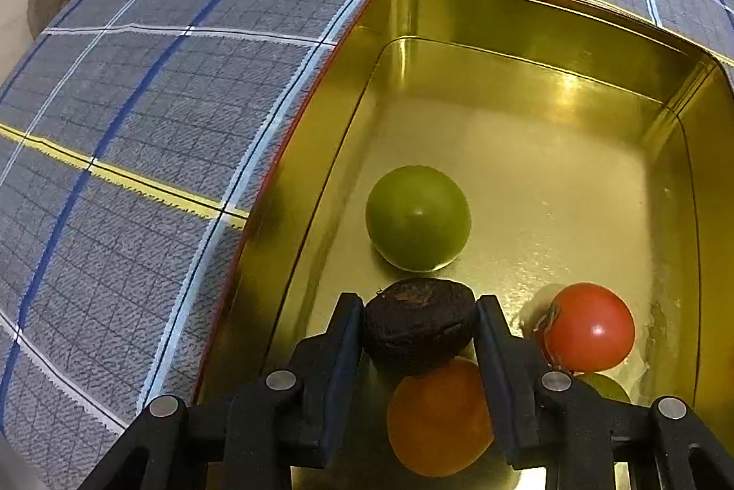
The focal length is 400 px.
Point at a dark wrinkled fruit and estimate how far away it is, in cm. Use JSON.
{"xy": [420, 323], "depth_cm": 10.7}
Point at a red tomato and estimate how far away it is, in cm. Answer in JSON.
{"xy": [588, 325], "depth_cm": 11.3}
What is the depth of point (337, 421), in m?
0.07
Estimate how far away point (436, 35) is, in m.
0.20
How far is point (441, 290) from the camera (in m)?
0.11
